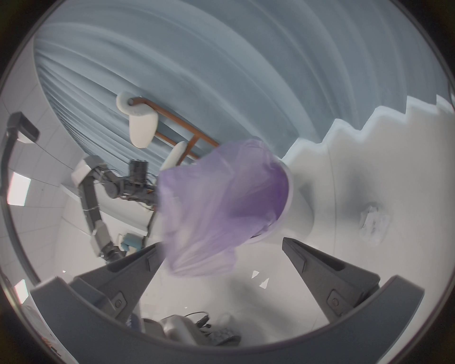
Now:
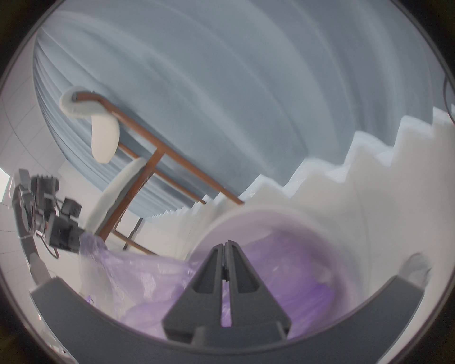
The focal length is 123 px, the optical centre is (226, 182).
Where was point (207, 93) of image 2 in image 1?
[230, 101]
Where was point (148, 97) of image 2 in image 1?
[185, 99]
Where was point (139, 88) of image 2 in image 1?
[177, 93]
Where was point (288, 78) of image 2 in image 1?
[278, 90]
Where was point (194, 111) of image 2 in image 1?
[218, 108]
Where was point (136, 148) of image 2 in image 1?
[170, 135]
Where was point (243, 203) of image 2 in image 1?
hidden
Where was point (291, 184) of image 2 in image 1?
[287, 156]
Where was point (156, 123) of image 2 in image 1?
[192, 117]
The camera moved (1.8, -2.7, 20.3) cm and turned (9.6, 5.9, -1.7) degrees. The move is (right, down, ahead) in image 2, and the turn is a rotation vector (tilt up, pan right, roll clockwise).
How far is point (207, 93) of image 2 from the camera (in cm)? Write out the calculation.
In image 1: (230, 101)
Lens distortion: too large to triangulate
Depth: about 21.9 cm
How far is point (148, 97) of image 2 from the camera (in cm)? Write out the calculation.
In image 1: (185, 99)
Lens distortion: too large to triangulate
Depth: about 28.3 cm
